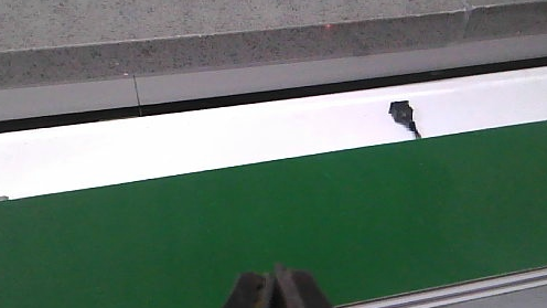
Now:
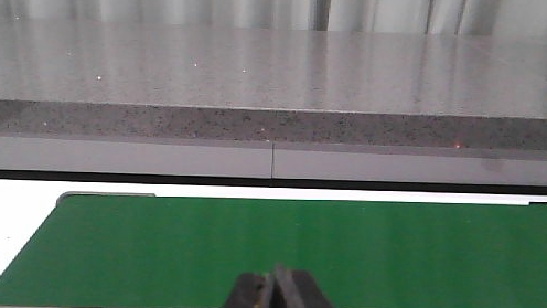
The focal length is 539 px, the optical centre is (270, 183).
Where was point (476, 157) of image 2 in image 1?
[342, 58]
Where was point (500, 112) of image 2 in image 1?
[362, 11]
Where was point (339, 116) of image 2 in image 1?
[197, 40]
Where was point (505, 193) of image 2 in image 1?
[372, 87]
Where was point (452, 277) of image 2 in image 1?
[309, 261]
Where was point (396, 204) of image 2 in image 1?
[260, 165]
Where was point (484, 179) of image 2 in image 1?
[351, 76]
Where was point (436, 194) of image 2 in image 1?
[306, 100]
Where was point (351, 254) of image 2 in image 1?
[217, 247]
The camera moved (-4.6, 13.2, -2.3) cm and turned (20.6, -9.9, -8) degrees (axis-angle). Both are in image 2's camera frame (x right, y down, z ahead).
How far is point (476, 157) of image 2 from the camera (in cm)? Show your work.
Same point in image 1: (342, 58)
Lens distortion: small
Corrected for the turn = (342, 58) rotated by (-20.6, 9.9, 8) degrees = (443, 271)
Parallax in y = 271 − 157 = 114 px
Pixels from centre = 271 − 183 = 88 px
Depth = (focal length × move down − pixels from centre × move ahead) ÷ parallax = (539 × 13.2 − 88 × (-2.3)) ÷ 114 = (7114.8 − (-202.4)) ÷ 114 = 7317.2 ÷ 114 = 64.2 cm
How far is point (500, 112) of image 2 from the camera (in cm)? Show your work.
Same point in image 1: (362, 11)
Lens distortion: small
Corrected for the turn = (362, 11) rotated by (-20.6, 9.9, 8) degrees = (466, 228)
Parallax in y = 228 − 112 = 116 px
Pixels from centre = 228 − 183 = 45 px
Depth = (focal length × move down − pixels from centre × move ahead) ÷ parallax = (539 × 13.2 − 45 × (-2.3)) ÷ 116 = (7114.8 − (-103.5)) ÷ 116 = 7218.3 ÷ 116 = 62.2 cm
